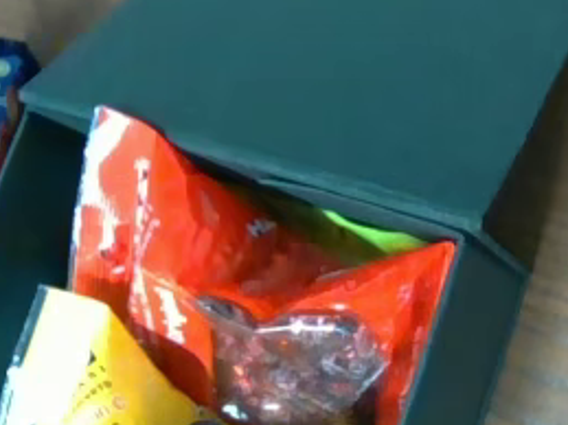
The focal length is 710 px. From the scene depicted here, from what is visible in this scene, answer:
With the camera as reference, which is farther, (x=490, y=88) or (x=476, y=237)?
(x=490, y=88)

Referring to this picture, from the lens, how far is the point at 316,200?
0.244 meters

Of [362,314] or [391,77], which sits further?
[391,77]

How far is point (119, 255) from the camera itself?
27.7 cm

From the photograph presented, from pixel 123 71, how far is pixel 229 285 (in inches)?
4.10

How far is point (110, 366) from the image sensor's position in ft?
0.882

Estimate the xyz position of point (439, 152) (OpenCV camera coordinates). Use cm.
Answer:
(4.9, -1.9, 22.0)

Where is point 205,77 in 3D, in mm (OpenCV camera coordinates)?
(-29, -51, 280)

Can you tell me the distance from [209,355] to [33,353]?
0.066 m

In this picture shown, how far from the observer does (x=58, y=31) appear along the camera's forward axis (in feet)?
1.422

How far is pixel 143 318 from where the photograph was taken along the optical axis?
0.281 meters

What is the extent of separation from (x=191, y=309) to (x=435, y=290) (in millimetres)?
91

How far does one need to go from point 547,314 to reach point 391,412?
7.8 cm

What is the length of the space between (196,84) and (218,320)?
9.1 centimetres

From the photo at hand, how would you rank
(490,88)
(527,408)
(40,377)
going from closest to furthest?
(490,88) → (527,408) → (40,377)

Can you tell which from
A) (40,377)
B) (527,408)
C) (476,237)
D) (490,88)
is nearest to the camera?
(476,237)

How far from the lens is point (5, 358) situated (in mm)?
313

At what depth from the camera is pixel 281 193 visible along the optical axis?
0.861 feet

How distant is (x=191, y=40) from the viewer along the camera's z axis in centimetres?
29.9

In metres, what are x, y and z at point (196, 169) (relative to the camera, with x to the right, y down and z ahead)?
(-0.030, -0.015, 0.264)

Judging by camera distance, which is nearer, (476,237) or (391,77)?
(476,237)

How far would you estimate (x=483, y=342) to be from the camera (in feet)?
0.788

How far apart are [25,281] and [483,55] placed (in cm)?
20.5
